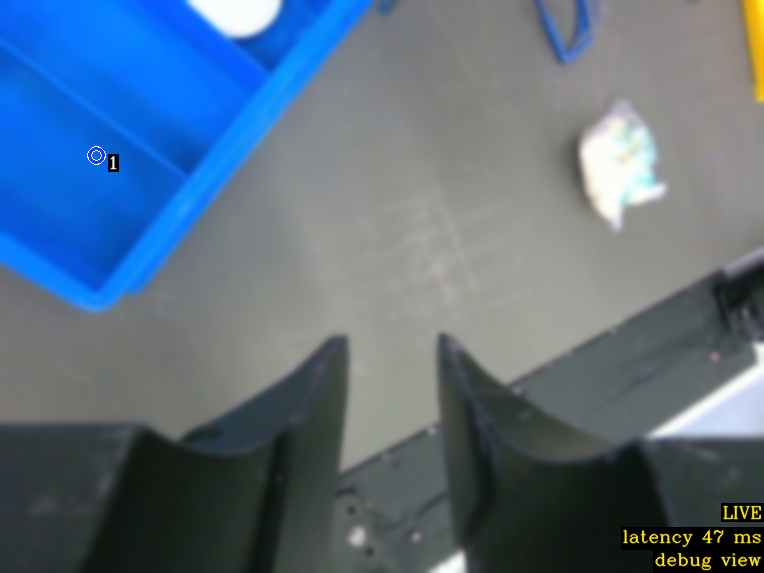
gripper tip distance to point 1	0.285 m.
